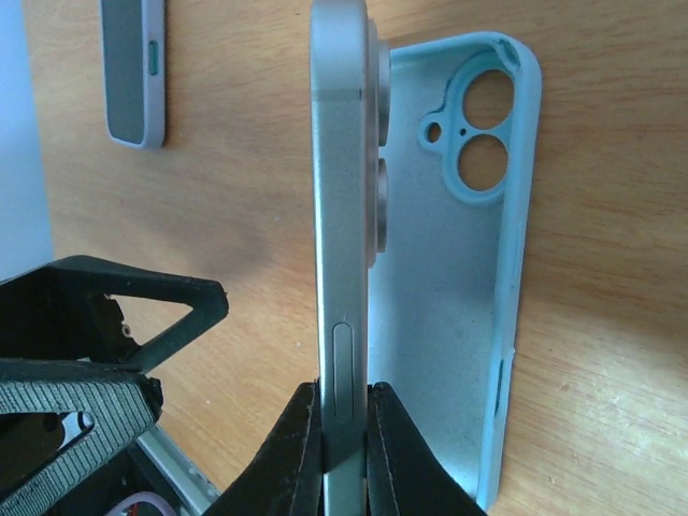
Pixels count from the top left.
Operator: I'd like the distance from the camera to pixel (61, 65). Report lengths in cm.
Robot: 39.4 cm
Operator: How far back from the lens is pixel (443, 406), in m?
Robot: 0.144 m
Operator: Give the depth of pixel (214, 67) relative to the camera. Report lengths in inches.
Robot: 8.5 in
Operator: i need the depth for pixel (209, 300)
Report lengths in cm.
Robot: 18.4 cm
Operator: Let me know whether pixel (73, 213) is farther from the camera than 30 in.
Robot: no
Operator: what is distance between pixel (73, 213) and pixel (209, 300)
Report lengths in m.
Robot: 0.344 m
